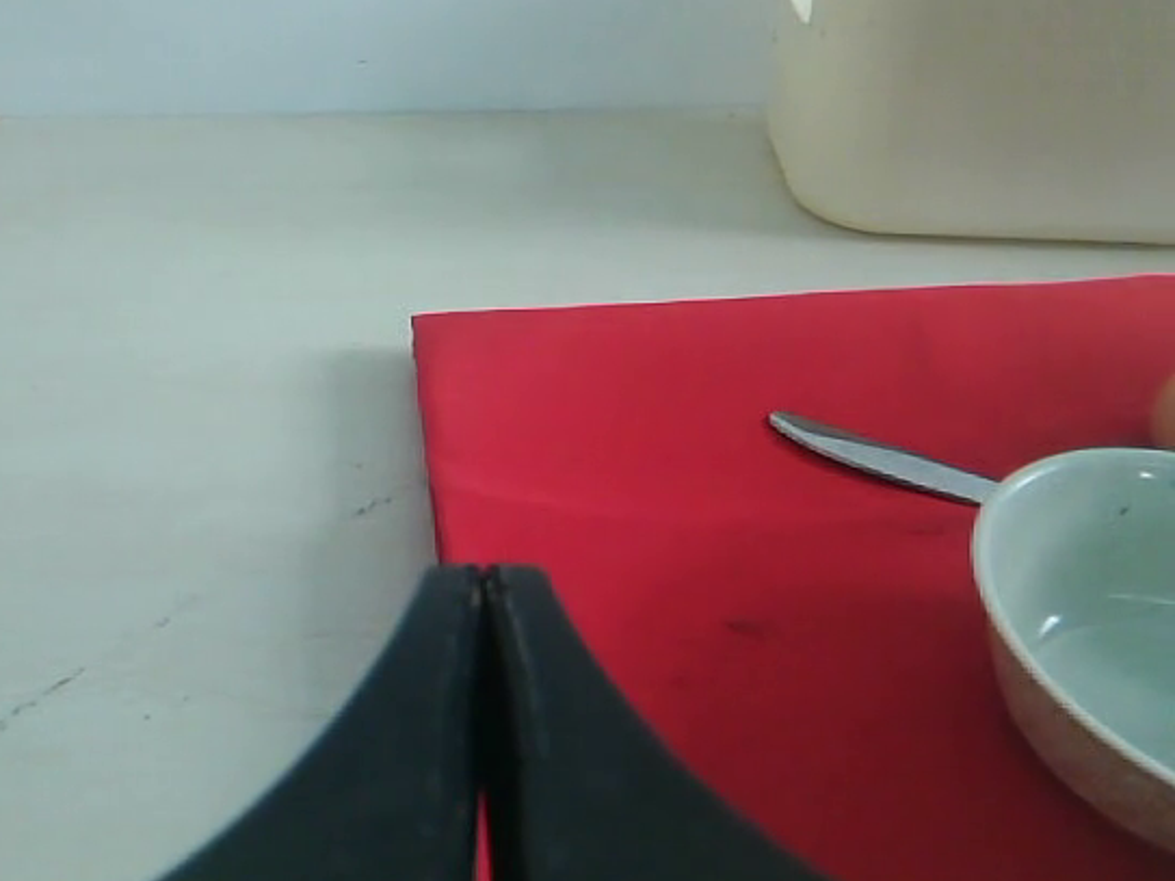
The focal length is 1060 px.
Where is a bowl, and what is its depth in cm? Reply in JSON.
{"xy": [1076, 531], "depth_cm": 30.3}
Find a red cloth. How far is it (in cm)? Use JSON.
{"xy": [777, 602], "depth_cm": 32.2}
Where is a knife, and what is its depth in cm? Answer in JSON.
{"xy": [899, 466], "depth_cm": 36.3}
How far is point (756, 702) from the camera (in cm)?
29.5
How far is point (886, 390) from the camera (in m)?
0.396
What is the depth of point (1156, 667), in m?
0.301
